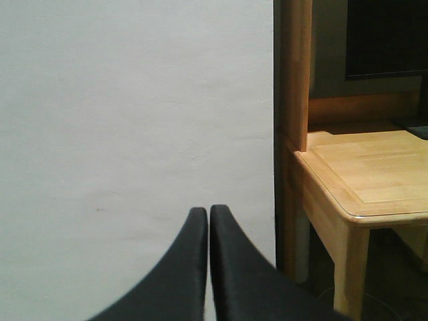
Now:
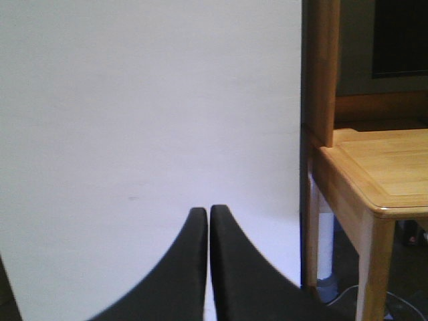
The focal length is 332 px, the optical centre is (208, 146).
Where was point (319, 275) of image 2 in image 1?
[297, 280]
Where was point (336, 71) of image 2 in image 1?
[308, 74]
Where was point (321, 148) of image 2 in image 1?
[295, 153]
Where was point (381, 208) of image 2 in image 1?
[355, 217]
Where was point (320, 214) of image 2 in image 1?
[296, 218]
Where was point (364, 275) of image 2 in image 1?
[339, 285]
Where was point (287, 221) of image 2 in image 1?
[263, 227]
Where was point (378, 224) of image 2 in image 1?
[353, 233]
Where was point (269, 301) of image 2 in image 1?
on the gripper
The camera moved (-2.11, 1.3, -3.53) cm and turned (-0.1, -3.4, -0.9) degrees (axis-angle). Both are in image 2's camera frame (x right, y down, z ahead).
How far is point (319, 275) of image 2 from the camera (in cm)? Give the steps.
Same point in image 1: (297, 280)
Lens distortion: small
With the camera's turn undone = (297, 280) rotated by (0.1, 3.4, 0.9) degrees = (316, 283)
Shift in y = 283 - 275 = 8 px, too small to triangulate
Depth: about 128.5 cm
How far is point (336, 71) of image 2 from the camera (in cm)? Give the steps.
Same point in image 1: (308, 74)
Lens distortion: small
With the camera's turn undone = (308, 74) rotated by (0.1, 3.4, 0.9) degrees = (331, 74)
Shift in x = 331 - 336 = -5 px, too small to triangulate
Depth: about 77.5 cm
